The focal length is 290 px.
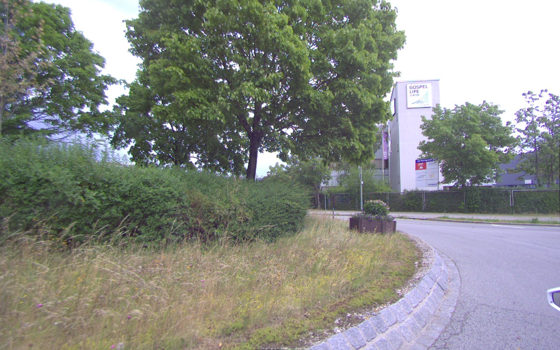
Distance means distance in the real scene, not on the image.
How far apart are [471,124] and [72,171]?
82.8 ft

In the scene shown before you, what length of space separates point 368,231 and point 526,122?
2400 cm

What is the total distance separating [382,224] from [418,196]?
18342 mm

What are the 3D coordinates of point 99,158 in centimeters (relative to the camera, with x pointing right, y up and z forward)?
(-280, 27, 440)

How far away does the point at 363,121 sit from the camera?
895 centimetres

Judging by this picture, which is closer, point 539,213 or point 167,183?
point 167,183

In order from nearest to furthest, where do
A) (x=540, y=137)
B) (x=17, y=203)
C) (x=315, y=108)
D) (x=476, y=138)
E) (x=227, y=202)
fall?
(x=17, y=203)
(x=227, y=202)
(x=315, y=108)
(x=476, y=138)
(x=540, y=137)

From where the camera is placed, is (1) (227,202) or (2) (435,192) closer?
(1) (227,202)

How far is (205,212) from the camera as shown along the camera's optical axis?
19.0 ft

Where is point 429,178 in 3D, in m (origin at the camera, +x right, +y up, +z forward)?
(12.65, -0.11, 24.68)

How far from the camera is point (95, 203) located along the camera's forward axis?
447 centimetres

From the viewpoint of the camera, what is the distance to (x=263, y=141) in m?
14.8

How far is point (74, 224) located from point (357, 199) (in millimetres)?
25780

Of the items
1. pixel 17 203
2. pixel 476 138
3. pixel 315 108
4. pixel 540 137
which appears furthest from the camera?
pixel 540 137

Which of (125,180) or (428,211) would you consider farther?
(428,211)

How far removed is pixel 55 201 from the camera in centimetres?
447

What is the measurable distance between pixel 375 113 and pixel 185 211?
20.2 ft

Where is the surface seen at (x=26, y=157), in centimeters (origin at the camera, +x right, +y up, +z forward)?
(-403, 29, 451)

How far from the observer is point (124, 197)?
4873 mm

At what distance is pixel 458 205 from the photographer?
2285cm

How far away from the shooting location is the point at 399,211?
2201 cm

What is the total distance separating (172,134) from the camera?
12.3m

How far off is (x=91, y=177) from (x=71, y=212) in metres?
0.59
